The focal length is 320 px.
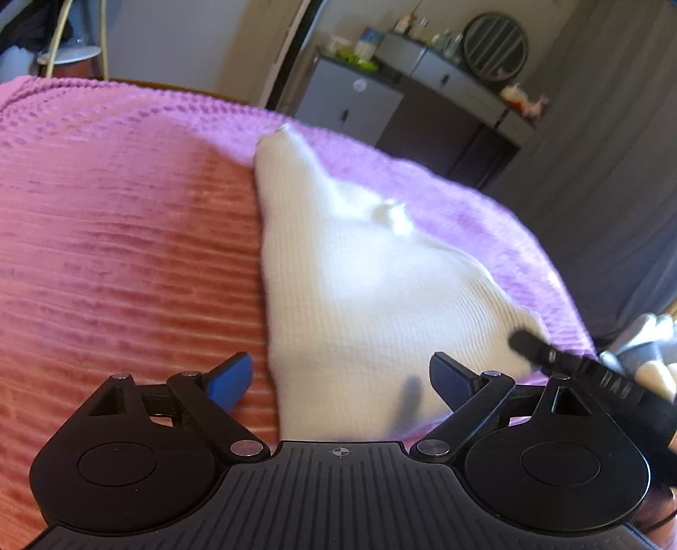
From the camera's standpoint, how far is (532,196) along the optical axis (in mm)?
1314

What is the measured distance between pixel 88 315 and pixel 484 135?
6.650ft

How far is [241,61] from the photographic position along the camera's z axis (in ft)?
4.259

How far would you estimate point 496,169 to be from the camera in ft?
5.094

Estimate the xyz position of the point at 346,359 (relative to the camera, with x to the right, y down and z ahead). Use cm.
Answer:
(0.4, 4.3, 17.7)

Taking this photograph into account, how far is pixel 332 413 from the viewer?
0.533 ft

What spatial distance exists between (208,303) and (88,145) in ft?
0.798

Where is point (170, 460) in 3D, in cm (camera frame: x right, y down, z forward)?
(-3.6, 3.7, 5.3)

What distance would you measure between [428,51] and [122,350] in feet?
4.688

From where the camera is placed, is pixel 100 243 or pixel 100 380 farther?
pixel 100 243

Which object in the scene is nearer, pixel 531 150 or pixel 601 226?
pixel 601 226

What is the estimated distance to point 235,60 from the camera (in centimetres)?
128.6

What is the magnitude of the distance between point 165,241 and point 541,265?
662mm

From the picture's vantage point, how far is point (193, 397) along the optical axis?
0.261ft

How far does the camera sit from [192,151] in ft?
0.967

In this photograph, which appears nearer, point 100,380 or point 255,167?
point 100,380

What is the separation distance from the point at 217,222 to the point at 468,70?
1.741m

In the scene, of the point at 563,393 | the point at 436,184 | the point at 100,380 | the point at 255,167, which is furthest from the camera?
the point at 436,184

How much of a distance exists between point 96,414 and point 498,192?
181.4 centimetres

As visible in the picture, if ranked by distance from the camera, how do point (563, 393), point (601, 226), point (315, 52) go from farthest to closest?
point (315, 52) > point (601, 226) > point (563, 393)

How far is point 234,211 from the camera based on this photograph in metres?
0.269

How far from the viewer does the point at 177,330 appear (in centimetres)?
18.5

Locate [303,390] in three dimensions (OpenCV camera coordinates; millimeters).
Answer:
(-21, 60, 170)
